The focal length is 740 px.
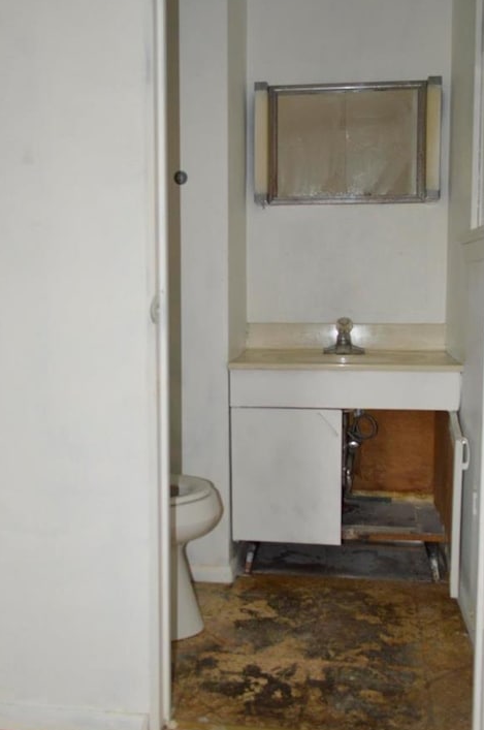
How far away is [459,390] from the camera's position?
2.68 metres

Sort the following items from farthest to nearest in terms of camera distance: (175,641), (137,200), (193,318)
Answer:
(193,318) → (175,641) → (137,200)

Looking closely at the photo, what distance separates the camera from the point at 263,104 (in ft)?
10.3

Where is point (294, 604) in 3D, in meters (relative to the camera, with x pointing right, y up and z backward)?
(0.19, -0.86, -2.68)

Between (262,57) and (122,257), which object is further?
(262,57)

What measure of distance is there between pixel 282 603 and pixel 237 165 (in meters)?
1.71

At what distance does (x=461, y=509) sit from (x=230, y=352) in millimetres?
1018

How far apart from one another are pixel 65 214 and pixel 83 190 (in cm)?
7

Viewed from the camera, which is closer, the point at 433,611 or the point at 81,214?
the point at 81,214

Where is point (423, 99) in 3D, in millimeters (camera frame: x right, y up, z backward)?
(772, 1127, -3116)

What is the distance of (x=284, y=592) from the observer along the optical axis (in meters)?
2.79

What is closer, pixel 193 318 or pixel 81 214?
pixel 81 214

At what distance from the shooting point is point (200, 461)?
2869 mm

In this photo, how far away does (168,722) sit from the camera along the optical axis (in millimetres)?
1913

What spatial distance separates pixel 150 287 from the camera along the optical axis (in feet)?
5.79

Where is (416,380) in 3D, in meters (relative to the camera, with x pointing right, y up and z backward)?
(0.64, -0.06, -2.71)

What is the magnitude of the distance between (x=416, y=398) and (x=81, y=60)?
1.65m

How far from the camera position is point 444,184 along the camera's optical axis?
3.16m

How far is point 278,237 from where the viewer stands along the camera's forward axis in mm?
3286

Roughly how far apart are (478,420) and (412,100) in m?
1.55

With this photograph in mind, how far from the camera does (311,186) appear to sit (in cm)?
322

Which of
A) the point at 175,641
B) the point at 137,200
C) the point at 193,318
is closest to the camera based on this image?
the point at 137,200

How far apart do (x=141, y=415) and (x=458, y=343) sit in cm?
147
